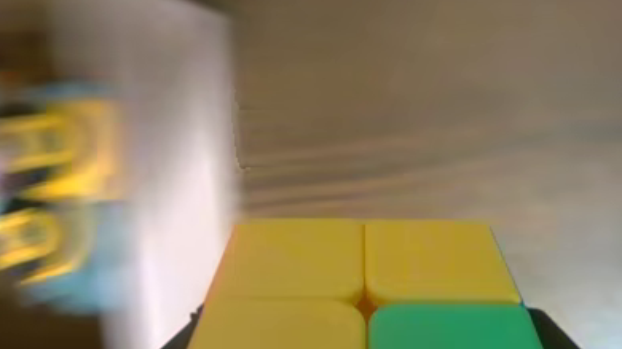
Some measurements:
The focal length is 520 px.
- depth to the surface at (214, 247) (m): 0.267
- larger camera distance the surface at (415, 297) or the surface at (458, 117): surface at (458, 117)
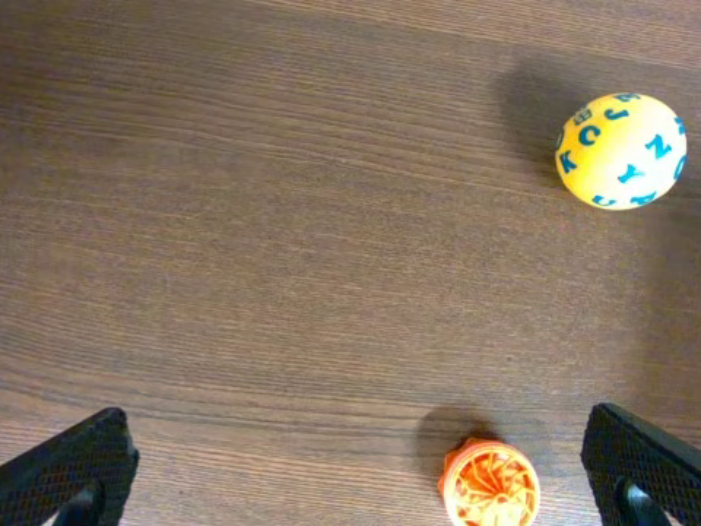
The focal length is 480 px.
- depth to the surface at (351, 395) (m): 0.279
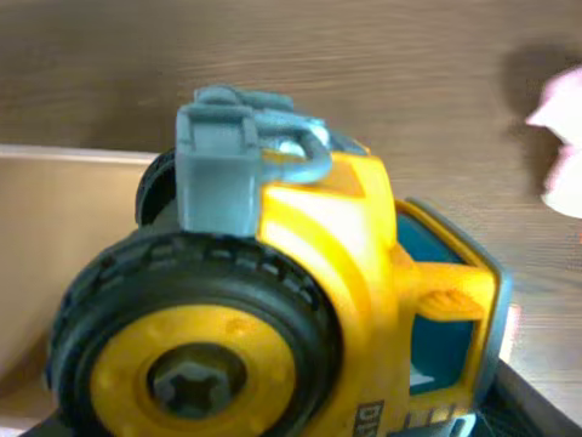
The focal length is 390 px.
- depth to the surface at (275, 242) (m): 0.061
